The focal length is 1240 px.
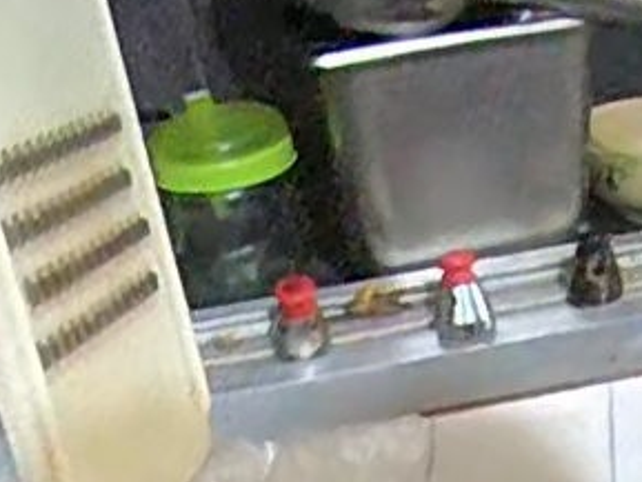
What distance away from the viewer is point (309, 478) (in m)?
0.50

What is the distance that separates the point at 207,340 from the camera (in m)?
0.60

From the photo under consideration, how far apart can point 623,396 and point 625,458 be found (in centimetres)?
3.8

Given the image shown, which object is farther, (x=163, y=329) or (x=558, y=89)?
(x=558, y=89)

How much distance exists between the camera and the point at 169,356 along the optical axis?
46.6 cm

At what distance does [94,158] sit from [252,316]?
0.18 m

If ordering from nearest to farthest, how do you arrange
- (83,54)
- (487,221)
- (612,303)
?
(83,54) < (612,303) < (487,221)

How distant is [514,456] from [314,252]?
0.16 meters

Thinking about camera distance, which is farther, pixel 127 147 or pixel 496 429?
pixel 496 429

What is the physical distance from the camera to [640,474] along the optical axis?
62.1 cm

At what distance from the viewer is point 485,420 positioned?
1.949 ft

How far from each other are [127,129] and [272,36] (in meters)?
0.20

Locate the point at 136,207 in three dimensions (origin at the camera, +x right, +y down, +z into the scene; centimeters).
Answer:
(-6.6, -1.2, 45.4)

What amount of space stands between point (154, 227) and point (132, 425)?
0.07 meters

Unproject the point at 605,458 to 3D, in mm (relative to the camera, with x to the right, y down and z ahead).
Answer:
(141, 108, 617)

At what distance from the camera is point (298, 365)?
1.914 feet

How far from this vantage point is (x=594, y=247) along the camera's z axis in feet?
1.93

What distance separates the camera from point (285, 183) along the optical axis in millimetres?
665

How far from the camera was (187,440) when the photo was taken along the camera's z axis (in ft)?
1.53

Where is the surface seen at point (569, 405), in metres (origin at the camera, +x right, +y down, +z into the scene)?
(0.120, 0.079, 0.599)

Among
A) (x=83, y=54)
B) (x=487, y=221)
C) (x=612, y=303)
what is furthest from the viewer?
(x=487, y=221)

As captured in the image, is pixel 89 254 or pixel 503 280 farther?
pixel 503 280

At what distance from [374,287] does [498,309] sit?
61 millimetres
